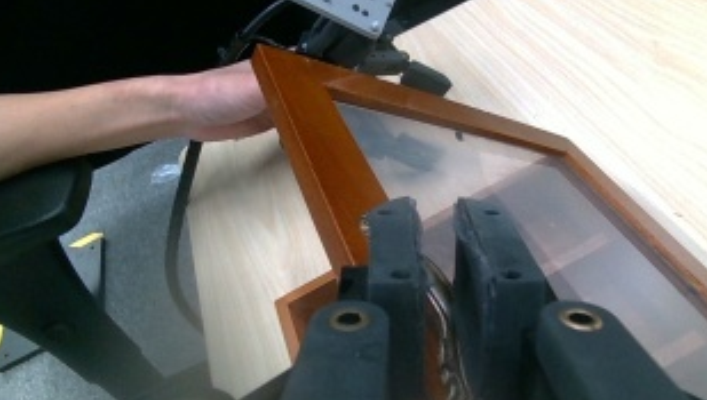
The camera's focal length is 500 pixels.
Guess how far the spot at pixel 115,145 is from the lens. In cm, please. Its depth is about 40.4 cm.
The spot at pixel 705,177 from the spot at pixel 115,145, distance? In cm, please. Approximately 42.8 cm.
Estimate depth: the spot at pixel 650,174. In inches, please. I'd estimate 12.7 in.
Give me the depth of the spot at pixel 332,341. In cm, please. 6.7 cm.
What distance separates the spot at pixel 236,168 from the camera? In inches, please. I'd estimate 19.0 in.
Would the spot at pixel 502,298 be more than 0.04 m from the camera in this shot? yes
